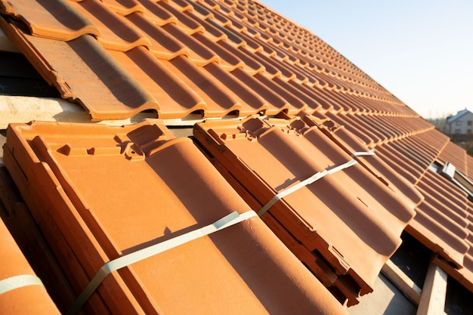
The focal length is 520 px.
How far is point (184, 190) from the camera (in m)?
0.76
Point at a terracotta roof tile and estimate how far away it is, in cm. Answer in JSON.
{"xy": [327, 196], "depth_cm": 97.9}
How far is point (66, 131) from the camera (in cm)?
72.6
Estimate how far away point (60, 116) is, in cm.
81.2
